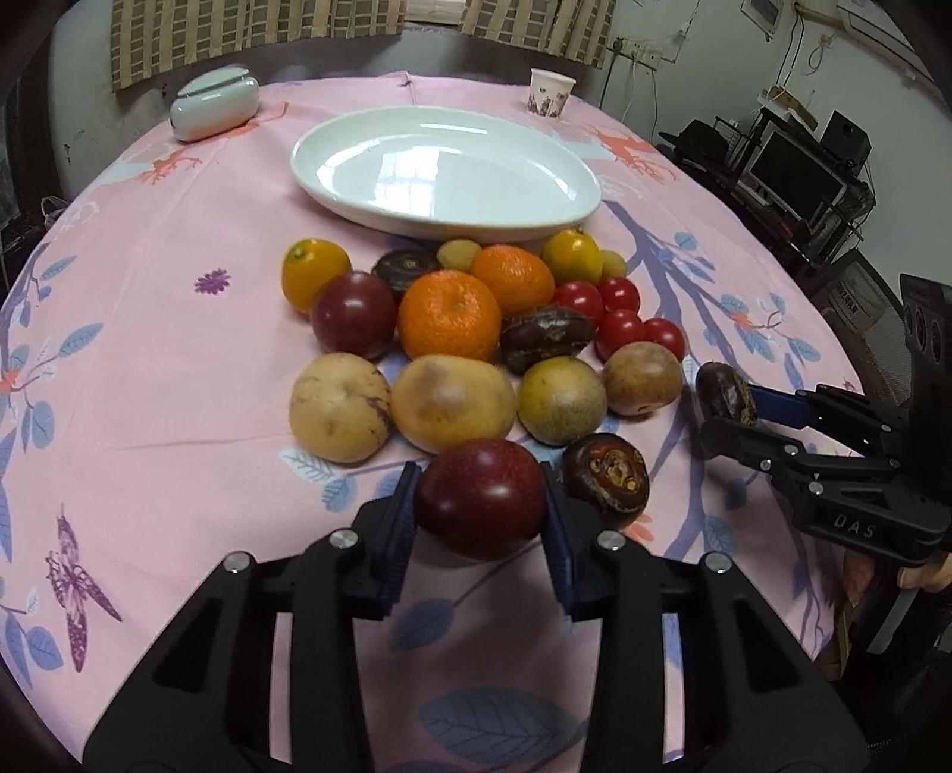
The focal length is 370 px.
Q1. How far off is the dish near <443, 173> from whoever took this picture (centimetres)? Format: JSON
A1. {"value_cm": 28.0}

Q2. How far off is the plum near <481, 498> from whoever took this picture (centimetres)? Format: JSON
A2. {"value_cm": 9.2}

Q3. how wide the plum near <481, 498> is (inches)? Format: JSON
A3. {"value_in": 1.4}

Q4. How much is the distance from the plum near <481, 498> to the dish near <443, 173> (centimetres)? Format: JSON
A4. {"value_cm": 28.2}

